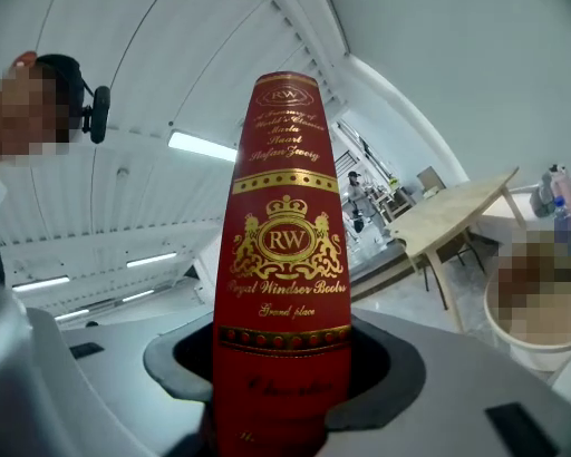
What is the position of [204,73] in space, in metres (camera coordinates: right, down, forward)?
(-0.763, -1.479, 1.157)

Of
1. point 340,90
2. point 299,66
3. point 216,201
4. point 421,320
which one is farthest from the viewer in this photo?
point 216,201

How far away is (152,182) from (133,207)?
60.2cm

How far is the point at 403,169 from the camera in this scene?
247.5 cm

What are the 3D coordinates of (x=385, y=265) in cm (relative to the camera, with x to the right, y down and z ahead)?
(153.1, 58.1, 238.0)

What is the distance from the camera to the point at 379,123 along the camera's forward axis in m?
1.94

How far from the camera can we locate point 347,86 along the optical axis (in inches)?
72.02

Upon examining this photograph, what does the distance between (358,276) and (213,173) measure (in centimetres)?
296.0

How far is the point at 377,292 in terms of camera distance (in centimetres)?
212.4

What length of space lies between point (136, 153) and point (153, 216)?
4.761ft

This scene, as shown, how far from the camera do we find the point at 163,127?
4.589ft

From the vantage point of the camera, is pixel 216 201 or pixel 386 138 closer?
pixel 386 138

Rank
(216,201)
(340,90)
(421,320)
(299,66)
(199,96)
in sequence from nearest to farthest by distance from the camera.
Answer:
1. (421,320)
2. (199,96)
3. (299,66)
4. (340,90)
5. (216,201)

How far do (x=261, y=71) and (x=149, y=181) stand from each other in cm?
199.0

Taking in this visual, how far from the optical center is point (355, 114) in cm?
253.8

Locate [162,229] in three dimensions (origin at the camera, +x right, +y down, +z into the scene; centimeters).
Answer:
(-250.0, 2.8, 298.6)

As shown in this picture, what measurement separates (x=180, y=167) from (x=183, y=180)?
0.28 metres

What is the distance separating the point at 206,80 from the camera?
48.91 inches

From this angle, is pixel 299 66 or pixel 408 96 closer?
pixel 408 96

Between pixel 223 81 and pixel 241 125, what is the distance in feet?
2.30

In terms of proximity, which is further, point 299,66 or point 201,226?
point 201,226

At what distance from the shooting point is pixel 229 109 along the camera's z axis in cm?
171.4

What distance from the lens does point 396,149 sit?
6.983ft
